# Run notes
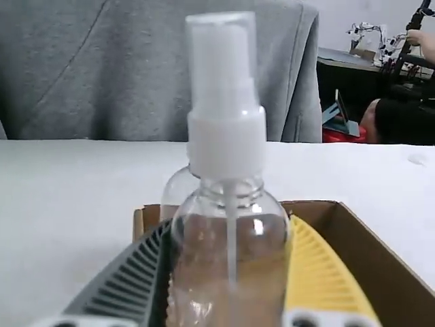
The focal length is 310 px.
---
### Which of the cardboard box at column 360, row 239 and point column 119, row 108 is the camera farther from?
point column 119, row 108

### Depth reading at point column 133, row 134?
~38.7 cm

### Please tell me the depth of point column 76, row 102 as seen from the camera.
~35.9 cm

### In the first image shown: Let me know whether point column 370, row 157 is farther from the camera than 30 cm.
yep

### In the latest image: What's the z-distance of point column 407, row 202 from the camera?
~37.1 cm

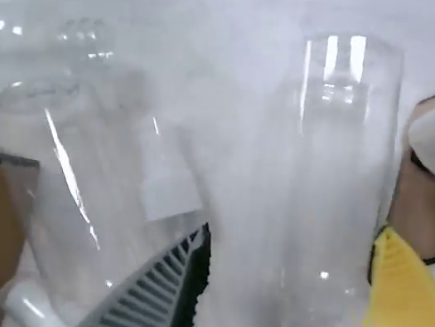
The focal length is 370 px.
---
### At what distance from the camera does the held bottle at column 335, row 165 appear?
~17.0 cm

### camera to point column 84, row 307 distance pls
~18.2 cm

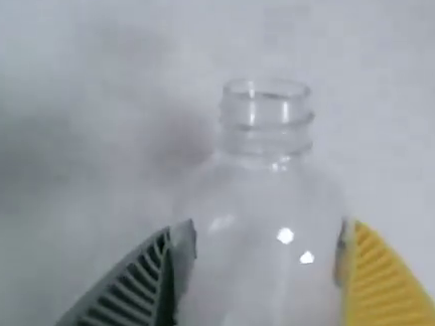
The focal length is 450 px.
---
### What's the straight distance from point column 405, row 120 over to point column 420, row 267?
~7.4 cm

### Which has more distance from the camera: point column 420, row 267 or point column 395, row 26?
point column 420, row 267

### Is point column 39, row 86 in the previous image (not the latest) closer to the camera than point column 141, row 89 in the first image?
yep

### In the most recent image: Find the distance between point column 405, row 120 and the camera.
~15.1 cm

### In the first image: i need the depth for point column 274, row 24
~39.7 cm

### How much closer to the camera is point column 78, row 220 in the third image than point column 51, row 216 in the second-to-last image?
3.6 cm

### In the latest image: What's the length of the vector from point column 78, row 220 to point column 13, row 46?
~5.8 cm

